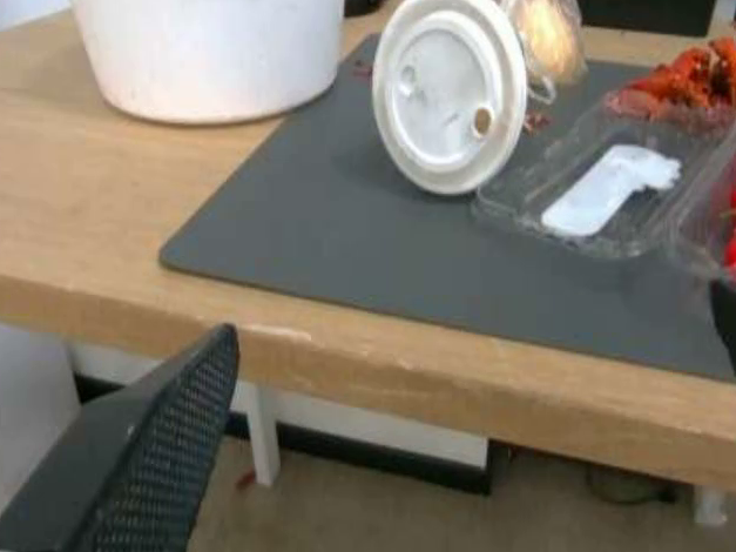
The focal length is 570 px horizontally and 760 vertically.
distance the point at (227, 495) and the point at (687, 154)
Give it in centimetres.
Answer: approx 106 centimetres
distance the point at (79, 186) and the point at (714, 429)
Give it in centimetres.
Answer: approx 36 centimetres
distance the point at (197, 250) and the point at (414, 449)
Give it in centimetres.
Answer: approx 97 centimetres
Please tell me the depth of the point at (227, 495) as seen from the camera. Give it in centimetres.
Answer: Maybe 121 centimetres.
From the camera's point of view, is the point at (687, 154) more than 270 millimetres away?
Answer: yes
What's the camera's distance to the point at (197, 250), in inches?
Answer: Depth: 12 inches.
